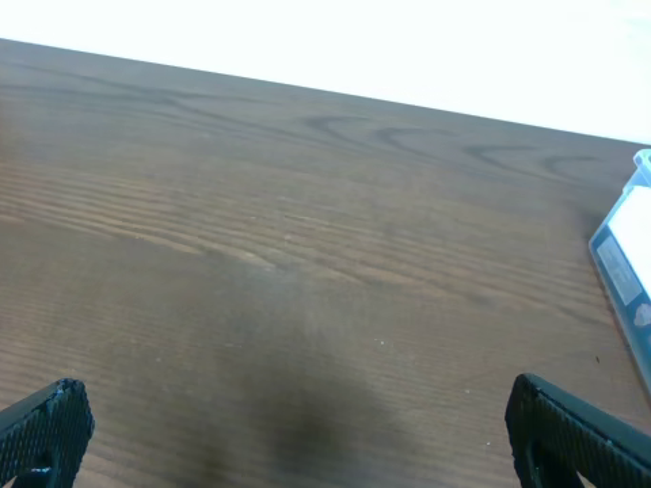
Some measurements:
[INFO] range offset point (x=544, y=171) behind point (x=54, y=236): 19.8 cm
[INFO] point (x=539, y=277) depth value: 40.7 cm
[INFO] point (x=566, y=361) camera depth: 34.4 cm
